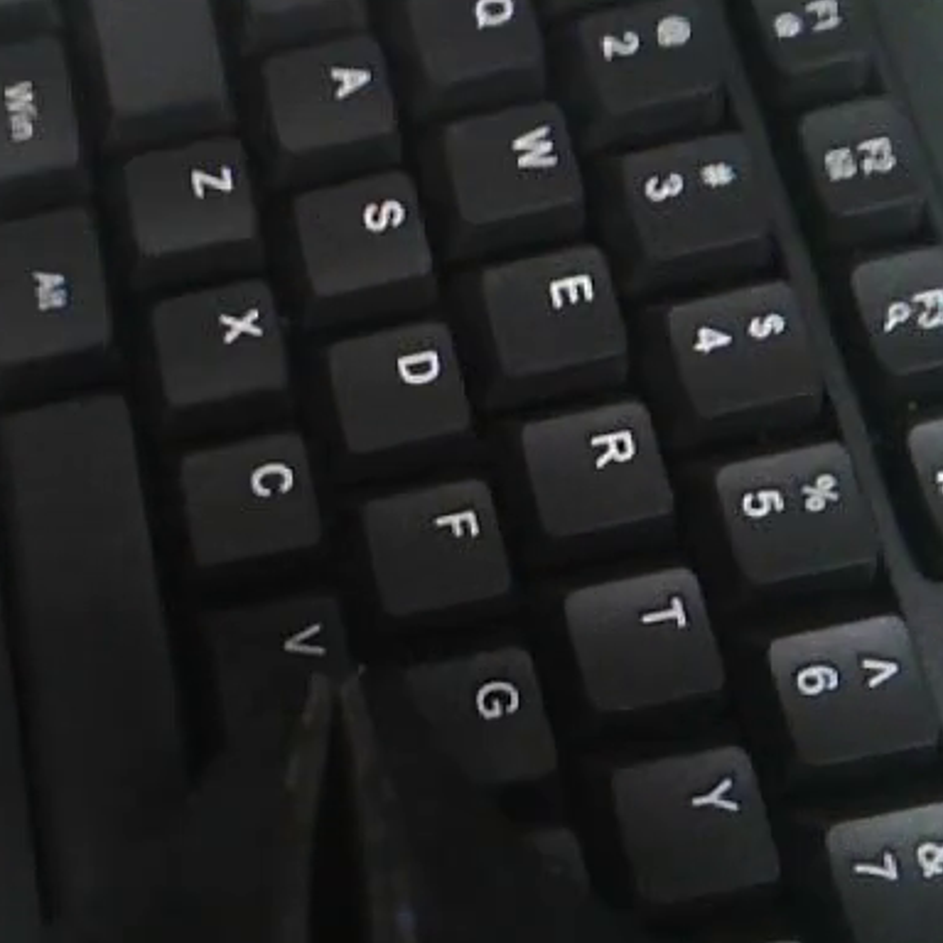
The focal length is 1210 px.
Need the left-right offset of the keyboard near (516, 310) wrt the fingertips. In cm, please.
right by 2.1
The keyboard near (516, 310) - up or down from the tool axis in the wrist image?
up
